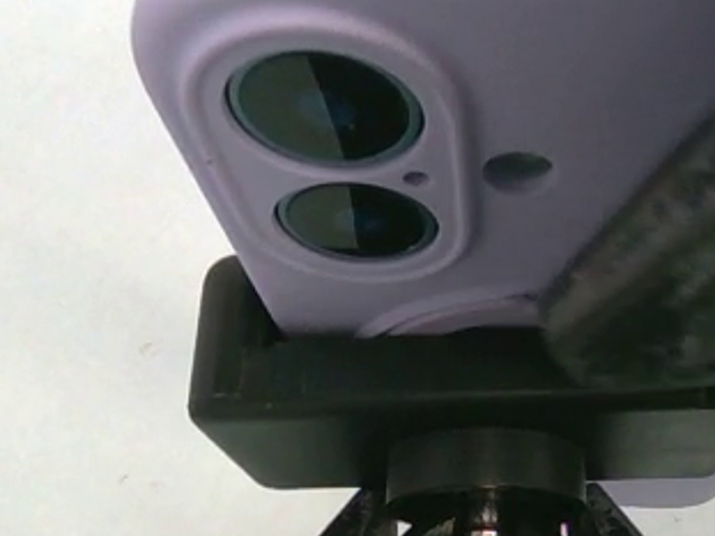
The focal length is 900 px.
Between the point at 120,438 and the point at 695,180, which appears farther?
the point at 120,438

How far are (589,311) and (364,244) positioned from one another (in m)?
0.032

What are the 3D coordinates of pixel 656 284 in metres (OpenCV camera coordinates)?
(0.022, 0.001, 0.065)

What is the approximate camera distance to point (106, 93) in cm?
45.0

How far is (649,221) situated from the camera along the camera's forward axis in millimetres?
64

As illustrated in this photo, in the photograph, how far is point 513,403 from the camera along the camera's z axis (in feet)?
0.361

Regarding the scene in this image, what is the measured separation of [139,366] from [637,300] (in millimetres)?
304

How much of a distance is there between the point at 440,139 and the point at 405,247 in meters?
0.019

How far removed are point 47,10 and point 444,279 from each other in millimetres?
443

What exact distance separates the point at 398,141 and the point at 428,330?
0.039m

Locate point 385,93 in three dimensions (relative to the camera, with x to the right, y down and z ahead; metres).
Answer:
(0.003, -0.014, 0.076)

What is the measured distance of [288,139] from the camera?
0.083 metres

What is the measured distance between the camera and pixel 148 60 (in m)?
0.078

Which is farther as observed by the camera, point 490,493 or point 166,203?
point 166,203

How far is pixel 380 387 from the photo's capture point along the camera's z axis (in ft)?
0.370

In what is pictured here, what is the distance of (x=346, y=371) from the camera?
4.51 inches

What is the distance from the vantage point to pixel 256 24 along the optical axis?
7.2 centimetres

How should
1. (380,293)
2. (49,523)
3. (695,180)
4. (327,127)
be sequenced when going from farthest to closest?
(49,523)
(380,293)
(327,127)
(695,180)

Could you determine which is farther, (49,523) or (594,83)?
(49,523)

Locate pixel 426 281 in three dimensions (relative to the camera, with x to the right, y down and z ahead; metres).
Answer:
(0.008, 0.002, 0.103)

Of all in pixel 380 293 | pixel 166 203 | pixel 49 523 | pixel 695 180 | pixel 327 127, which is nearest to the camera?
pixel 695 180

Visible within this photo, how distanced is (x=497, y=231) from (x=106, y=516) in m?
0.258

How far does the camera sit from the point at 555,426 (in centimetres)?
11.4
